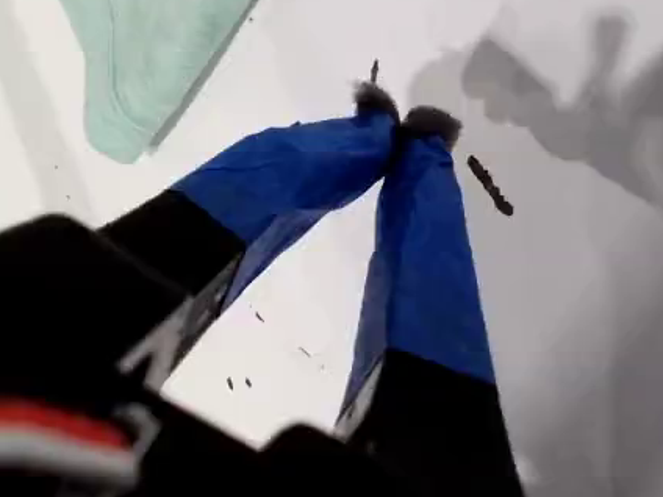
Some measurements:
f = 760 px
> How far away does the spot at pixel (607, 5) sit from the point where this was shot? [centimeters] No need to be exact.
roughly 16 cm
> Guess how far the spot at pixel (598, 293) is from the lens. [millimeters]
roughly 176 mm
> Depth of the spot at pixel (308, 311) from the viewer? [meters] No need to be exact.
roughly 0.25 m
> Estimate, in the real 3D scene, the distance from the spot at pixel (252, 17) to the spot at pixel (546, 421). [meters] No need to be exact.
roughly 0.15 m
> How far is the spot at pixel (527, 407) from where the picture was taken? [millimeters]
roughly 196 mm
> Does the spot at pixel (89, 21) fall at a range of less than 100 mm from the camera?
no
